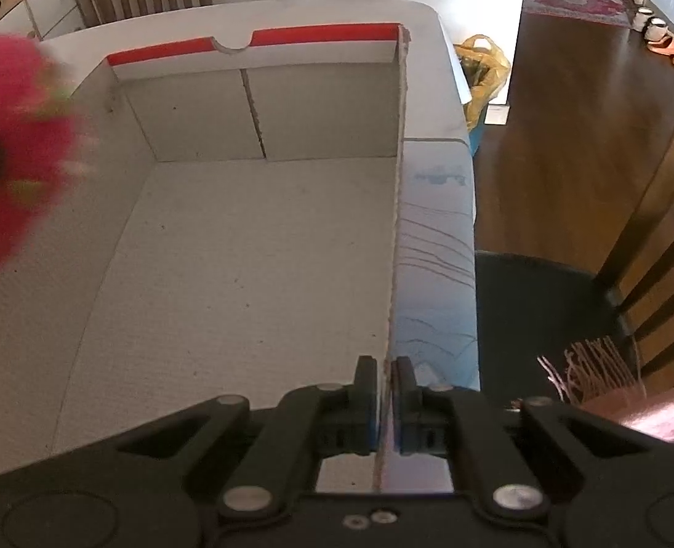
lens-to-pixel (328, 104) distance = 29.8cm.
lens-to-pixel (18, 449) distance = 19.5cm.
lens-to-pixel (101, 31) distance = 58.5cm.
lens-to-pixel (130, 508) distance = 5.5cm.
